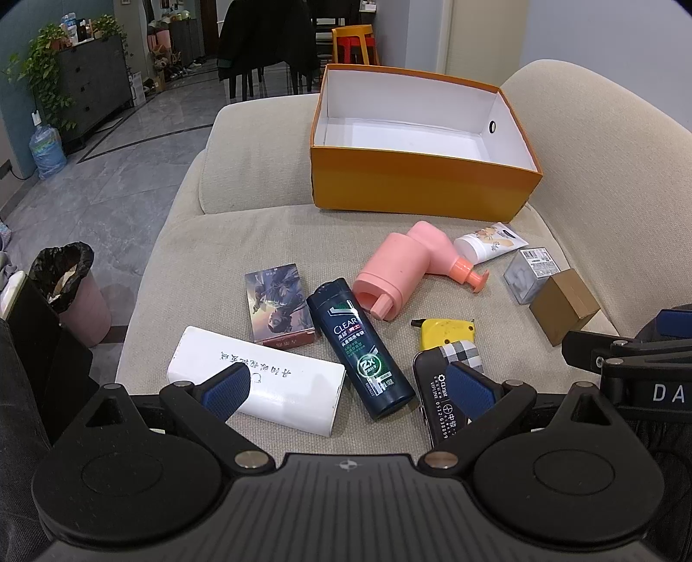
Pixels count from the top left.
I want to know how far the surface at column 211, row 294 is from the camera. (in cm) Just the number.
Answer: 33.7
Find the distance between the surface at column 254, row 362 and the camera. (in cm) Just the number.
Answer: 24.9
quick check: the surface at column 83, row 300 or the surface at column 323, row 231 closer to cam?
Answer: surface at column 323, row 231
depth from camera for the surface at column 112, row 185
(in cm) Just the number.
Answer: 135.2
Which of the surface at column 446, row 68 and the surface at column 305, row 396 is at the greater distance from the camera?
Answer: surface at column 446, row 68
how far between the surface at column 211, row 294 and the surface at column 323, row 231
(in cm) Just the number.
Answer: 15.6
